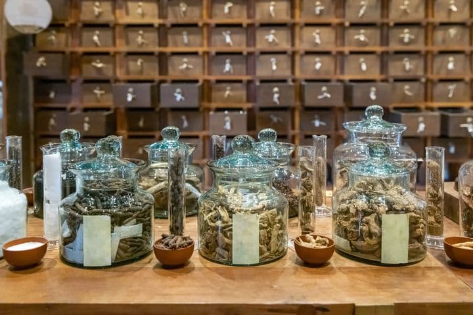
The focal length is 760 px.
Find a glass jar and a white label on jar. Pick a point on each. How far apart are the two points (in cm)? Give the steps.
Glass jar: at (242, 210), depth ≈ 156.1 cm
White label on jar: at (246, 239), depth ≈ 155.8 cm
Gap in the image plane ≈ 6.0 cm
Depth gap = 156.1 − 155.8 = 0.3 cm
Straight-line distance = √(gap in the image plane² + depth gap²) = √(6.0² + 0.3²) = 6.0 cm
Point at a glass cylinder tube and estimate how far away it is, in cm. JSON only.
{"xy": [435, 195], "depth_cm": 172.3}
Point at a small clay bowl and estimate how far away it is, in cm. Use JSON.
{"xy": [173, 254], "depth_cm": 155.3}
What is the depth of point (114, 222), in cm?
155.3
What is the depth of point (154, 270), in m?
1.55
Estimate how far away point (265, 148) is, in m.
2.01
